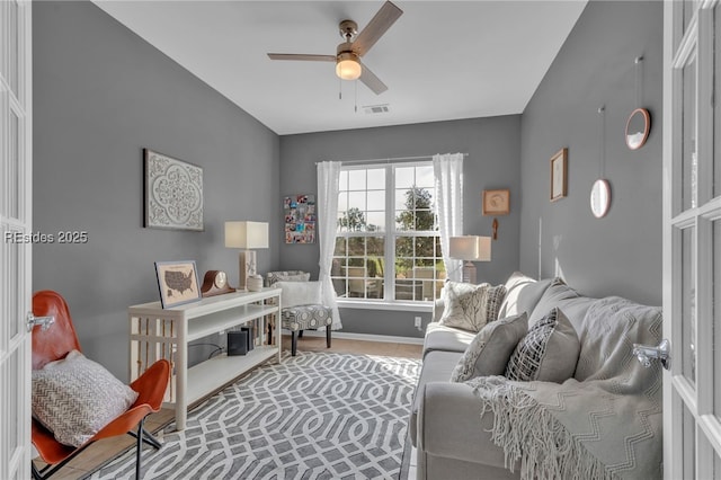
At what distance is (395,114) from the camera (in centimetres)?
402

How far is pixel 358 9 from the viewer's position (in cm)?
224

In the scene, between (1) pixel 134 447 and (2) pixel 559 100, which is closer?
(1) pixel 134 447

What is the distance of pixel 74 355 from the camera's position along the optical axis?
1.69m

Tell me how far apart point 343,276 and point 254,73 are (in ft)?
8.54

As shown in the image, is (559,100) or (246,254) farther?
(246,254)

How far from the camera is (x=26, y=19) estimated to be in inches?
35.3

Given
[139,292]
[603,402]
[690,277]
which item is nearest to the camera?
[690,277]

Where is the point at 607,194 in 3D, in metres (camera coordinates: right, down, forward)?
(1.38, -0.25, 1.94)

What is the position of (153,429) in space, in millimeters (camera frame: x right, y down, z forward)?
(-1290, 1185, 2170)

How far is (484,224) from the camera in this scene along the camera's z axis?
4145 millimetres

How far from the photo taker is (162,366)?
1.80m

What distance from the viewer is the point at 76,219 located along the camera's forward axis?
7.03 ft

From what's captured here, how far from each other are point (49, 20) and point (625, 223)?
332 cm

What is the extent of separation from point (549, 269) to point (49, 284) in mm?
3577

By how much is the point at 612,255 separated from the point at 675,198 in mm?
1415

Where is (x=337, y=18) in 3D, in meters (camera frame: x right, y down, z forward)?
(-0.16, -1.49, 2.33)

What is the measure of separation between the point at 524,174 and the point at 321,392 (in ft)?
10.2

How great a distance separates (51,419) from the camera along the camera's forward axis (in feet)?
4.60

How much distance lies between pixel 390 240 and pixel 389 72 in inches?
80.3

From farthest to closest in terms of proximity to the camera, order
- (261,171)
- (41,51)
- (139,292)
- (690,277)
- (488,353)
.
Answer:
1. (261,171)
2. (139,292)
3. (41,51)
4. (488,353)
5. (690,277)

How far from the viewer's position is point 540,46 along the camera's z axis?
8.76ft

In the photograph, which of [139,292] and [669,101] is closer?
[669,101]
